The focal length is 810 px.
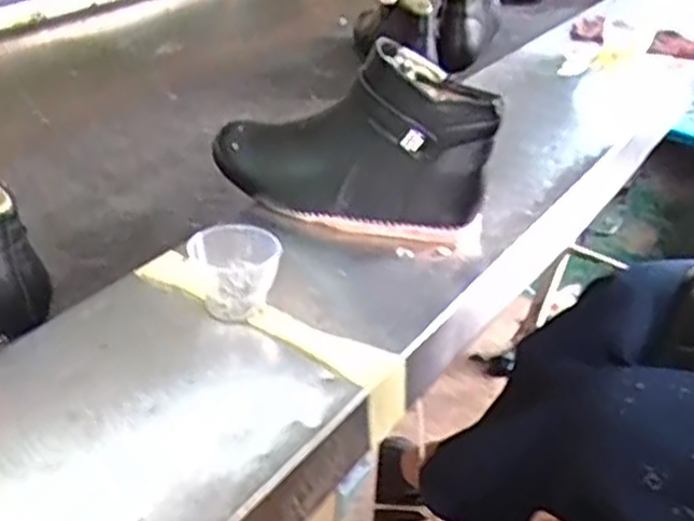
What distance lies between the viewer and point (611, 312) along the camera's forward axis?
82.9 cm

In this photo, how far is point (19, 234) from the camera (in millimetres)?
591

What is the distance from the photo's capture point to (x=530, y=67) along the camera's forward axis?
1021mm

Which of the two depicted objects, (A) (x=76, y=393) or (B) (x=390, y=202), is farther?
(B) (x=390, y=202)

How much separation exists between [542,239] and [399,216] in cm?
79.0

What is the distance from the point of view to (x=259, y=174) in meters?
0.716

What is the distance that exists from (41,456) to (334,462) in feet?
0.569

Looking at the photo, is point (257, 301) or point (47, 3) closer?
point (257, 301)

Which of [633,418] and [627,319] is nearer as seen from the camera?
[633,418]

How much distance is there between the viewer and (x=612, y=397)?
2.476ft

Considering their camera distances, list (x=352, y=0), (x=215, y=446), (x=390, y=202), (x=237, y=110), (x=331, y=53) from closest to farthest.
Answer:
(x=215, y=446) → (x=390, y=202) → (x=237, y=110) → (x=331, y=53) → (x=352, y=0)

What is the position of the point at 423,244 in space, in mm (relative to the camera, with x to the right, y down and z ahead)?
(64, -13, 683)

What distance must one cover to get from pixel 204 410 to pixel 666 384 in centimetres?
43.7

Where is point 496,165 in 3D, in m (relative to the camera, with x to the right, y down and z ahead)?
(0.140, -0.089, 0.762)

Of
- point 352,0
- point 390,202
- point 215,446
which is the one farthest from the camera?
point 352,0

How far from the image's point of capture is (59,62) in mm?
1106

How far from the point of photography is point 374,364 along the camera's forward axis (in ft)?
1.783

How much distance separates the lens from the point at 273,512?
47.1cm

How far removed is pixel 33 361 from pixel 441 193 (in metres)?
0.337

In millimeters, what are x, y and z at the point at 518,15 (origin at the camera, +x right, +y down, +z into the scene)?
(271, -388, 1290)

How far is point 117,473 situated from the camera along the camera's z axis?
46.9 cm

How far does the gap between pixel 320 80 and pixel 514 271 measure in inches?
23.11

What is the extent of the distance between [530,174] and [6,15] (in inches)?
33.41
